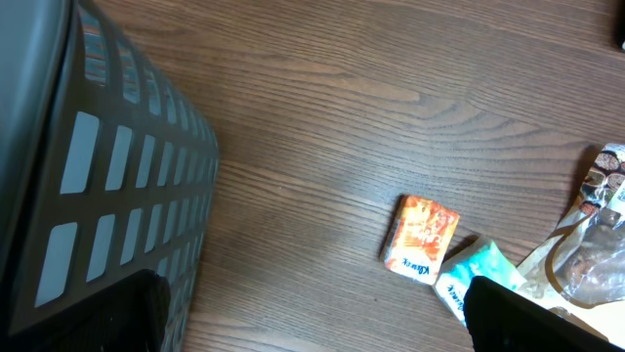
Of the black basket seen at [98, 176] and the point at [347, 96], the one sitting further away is the point at [347, 96].
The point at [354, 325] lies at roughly 33.3 centimeters from the camera.
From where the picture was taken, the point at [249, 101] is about 33.9 centimeters away.
